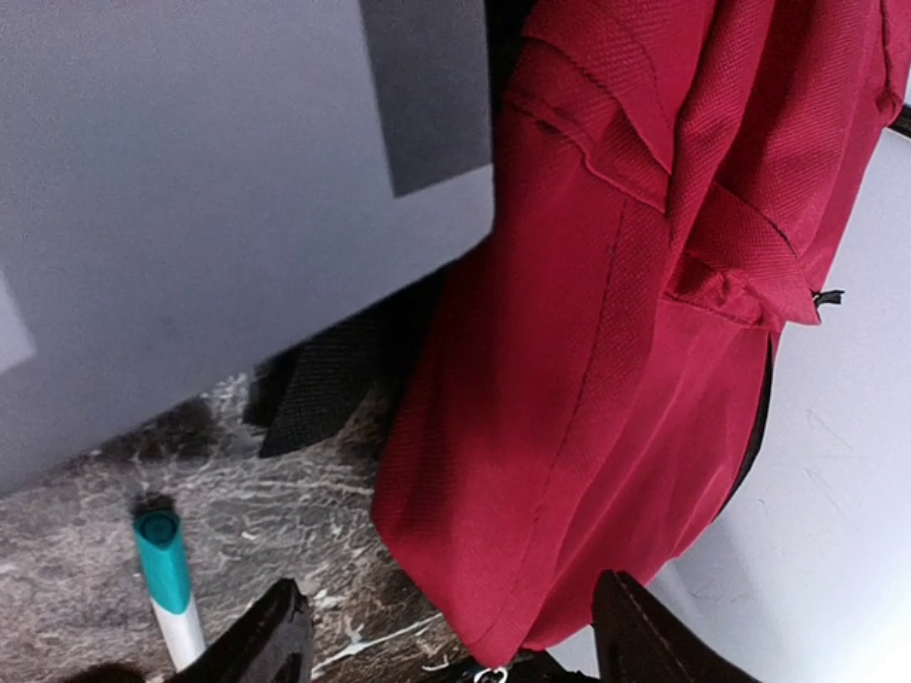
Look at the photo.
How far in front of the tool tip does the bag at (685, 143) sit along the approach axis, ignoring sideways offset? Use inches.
1.4
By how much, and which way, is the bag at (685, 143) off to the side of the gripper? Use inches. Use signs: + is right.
1.9
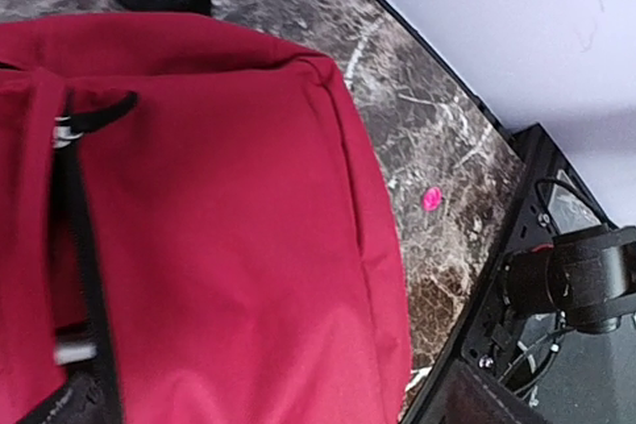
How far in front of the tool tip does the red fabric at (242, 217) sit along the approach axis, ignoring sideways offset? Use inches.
5.0
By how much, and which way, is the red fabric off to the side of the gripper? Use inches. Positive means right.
-0.6
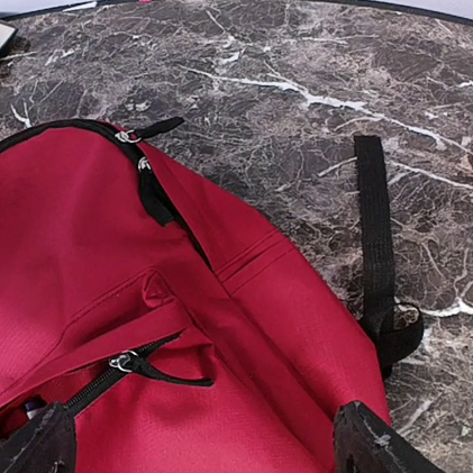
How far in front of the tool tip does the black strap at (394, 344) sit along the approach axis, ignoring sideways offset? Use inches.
5.4
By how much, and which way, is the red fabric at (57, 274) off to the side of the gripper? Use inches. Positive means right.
-3.9
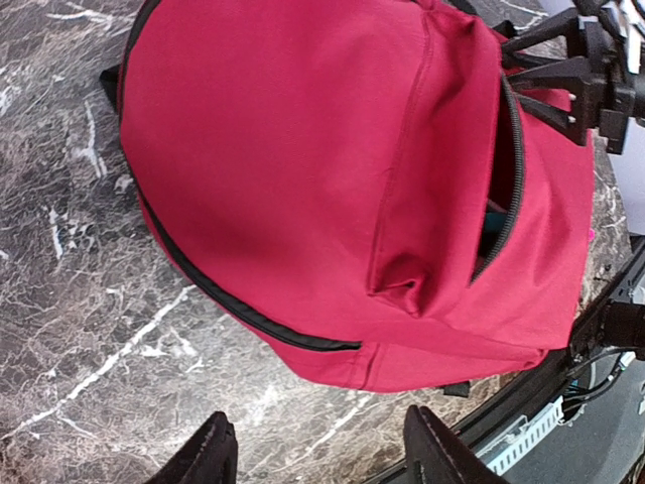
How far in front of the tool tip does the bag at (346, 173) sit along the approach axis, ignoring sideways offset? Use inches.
5.1
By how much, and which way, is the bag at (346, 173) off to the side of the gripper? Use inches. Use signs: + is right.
0.6
